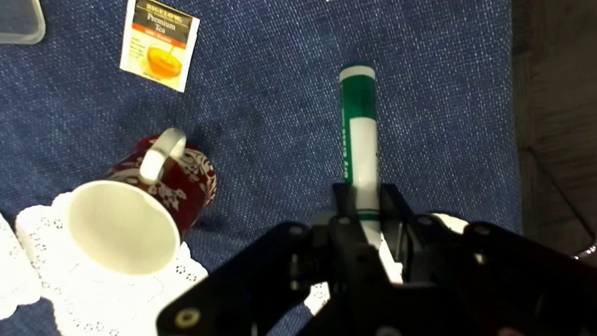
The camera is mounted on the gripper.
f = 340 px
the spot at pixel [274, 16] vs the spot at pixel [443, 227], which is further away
the spot at pixel [274, 16]
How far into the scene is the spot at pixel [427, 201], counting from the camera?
33.6 cm
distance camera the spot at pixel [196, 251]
38.5 cm
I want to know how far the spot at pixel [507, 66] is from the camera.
27.4 cm
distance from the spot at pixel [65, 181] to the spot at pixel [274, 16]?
27.1 cm
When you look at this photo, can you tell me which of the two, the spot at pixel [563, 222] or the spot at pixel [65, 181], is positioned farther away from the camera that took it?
the spot at pixel [563, 222]
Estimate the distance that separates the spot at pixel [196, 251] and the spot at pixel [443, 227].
31.9 cm
